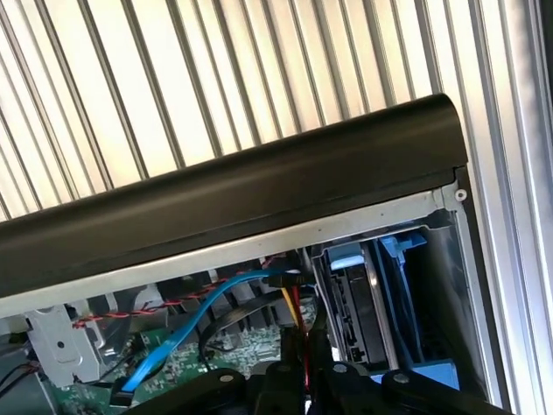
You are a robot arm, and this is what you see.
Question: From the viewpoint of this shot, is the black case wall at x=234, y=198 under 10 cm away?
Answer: no

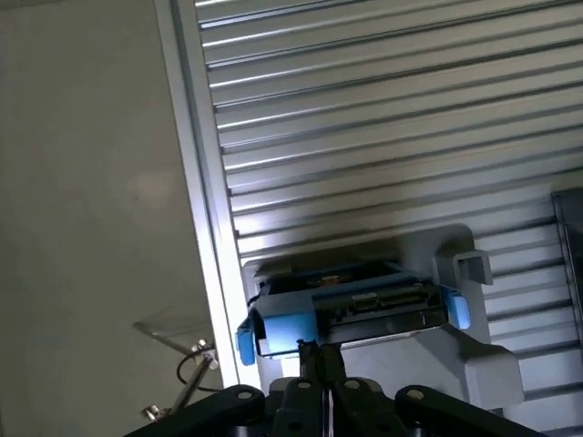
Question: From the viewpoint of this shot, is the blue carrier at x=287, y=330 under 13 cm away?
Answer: no

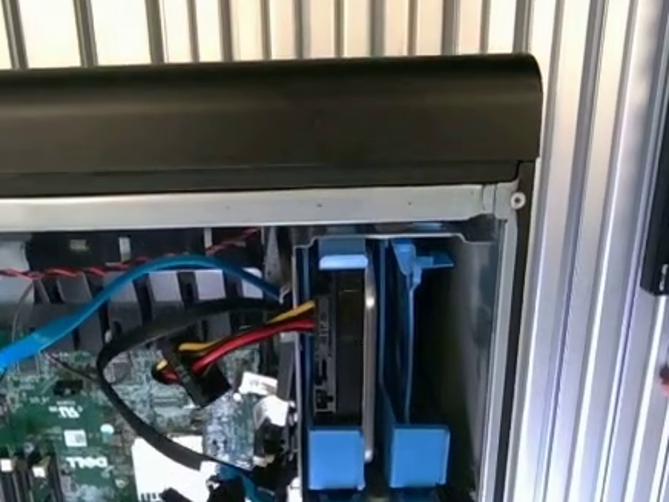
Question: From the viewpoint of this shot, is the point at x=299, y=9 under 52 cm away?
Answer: yes

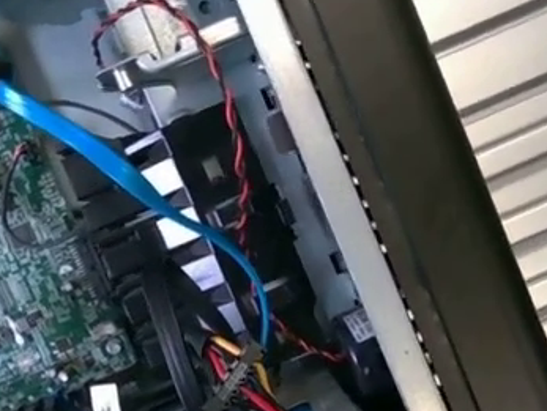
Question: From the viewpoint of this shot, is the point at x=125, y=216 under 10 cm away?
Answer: no

